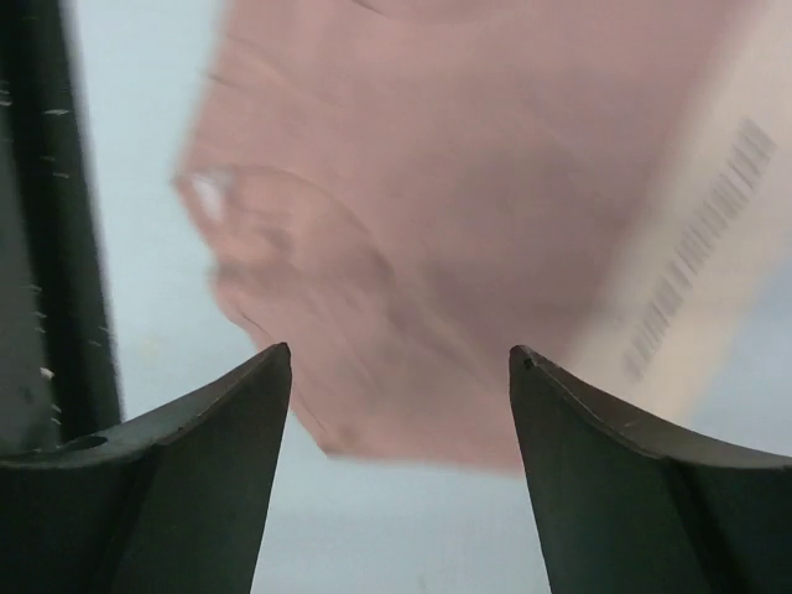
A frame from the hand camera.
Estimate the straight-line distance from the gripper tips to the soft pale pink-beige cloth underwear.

Around 10.8 cm, I'd say.

